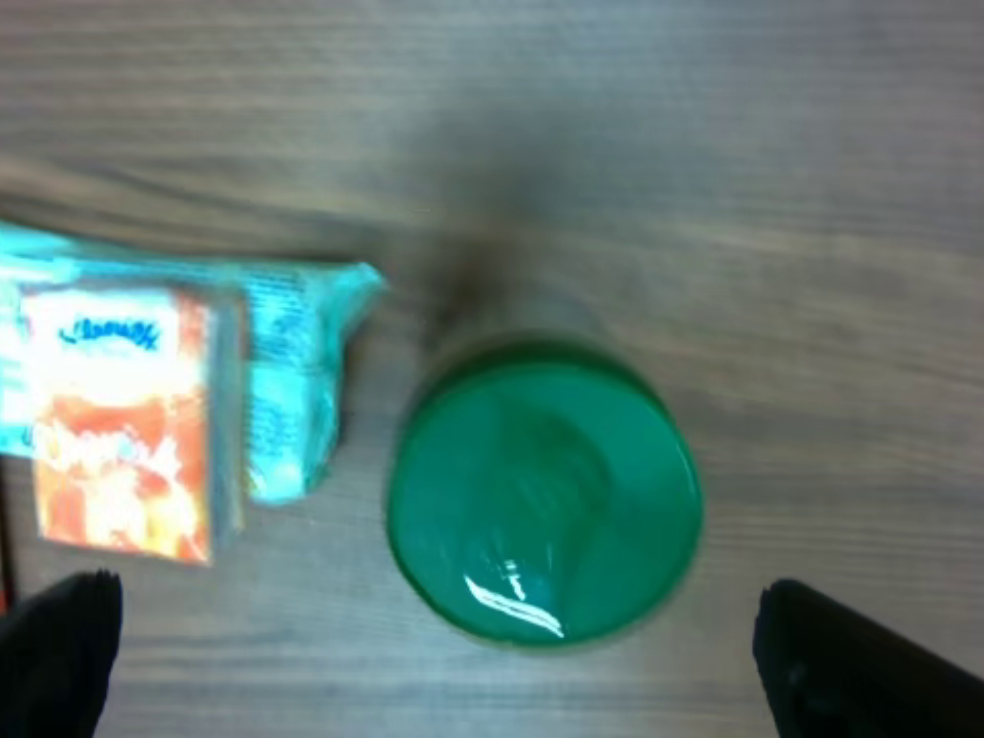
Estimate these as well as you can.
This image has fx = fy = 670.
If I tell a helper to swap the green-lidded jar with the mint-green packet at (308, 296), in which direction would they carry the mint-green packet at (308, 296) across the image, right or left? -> right
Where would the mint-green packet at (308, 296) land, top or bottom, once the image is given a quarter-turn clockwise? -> top
